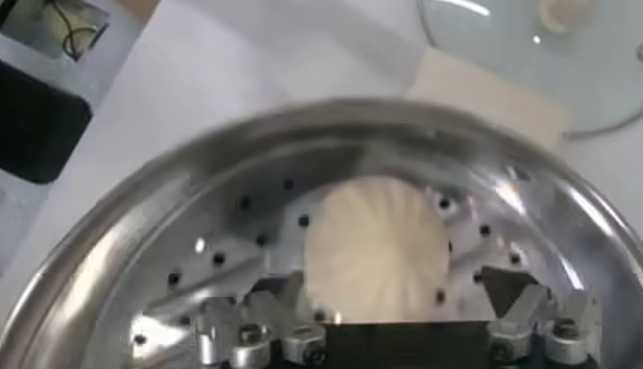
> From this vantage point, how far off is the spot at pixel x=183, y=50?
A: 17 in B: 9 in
A
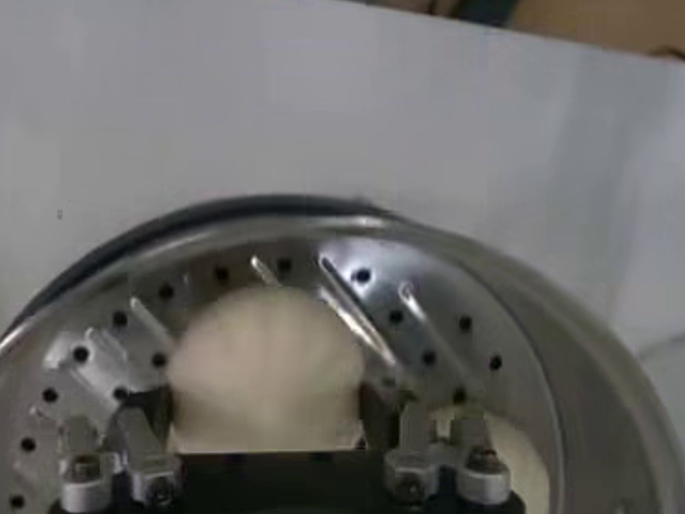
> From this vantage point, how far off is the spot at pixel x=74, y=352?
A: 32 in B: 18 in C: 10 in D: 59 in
C
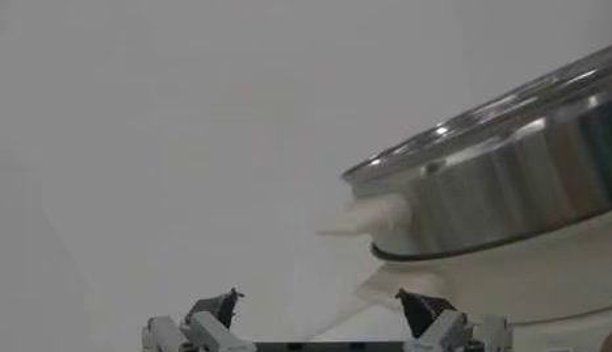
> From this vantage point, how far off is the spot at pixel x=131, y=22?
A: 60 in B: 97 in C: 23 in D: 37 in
C
